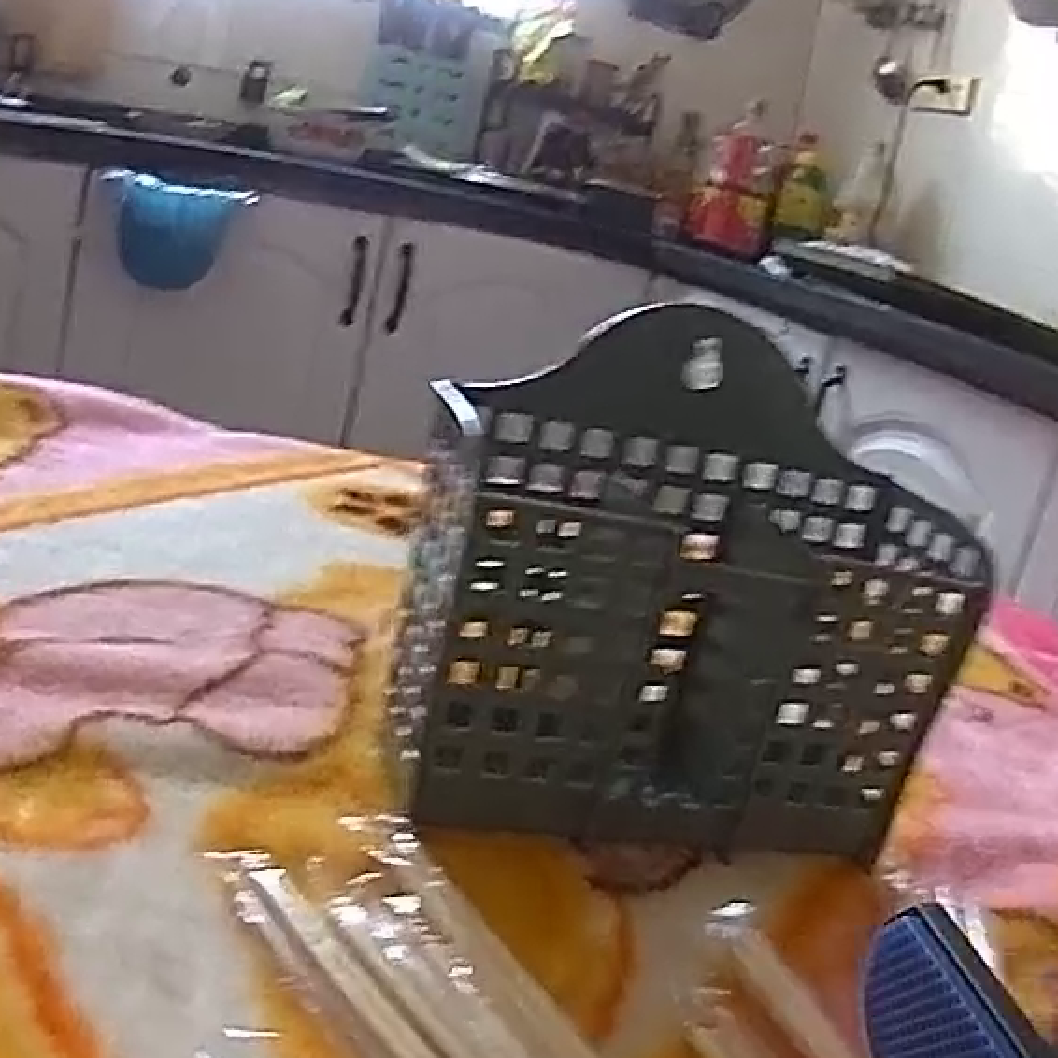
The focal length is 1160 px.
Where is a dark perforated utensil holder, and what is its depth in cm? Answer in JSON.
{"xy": [610, 522], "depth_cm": 30.8}
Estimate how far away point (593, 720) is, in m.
0.336
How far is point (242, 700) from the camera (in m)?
0.396
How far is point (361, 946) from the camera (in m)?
0.282
